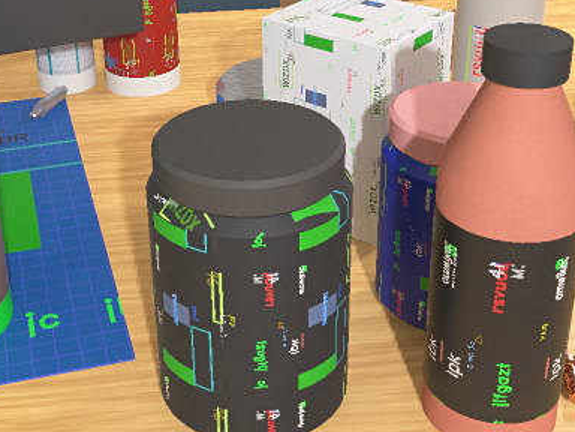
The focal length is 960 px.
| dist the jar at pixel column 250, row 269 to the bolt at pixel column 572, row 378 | 6.3 inches. |
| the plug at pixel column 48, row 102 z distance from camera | 26.0 inches. |
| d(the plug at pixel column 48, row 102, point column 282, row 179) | 14.6 inches. |
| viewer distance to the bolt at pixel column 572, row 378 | 16.6 inches. |
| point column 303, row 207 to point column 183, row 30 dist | 19.8 inches. |
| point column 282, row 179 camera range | 13.2 inches. |
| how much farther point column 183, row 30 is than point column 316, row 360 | 17.1 inches. |
